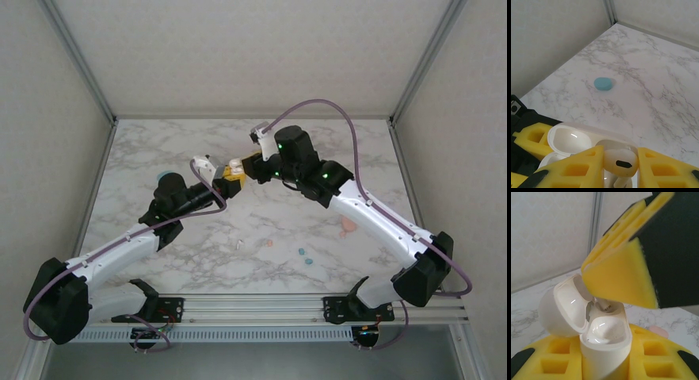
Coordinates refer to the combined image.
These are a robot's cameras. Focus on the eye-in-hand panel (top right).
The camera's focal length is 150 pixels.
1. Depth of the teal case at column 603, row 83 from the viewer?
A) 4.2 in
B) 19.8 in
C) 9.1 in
B
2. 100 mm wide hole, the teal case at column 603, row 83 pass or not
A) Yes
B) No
A
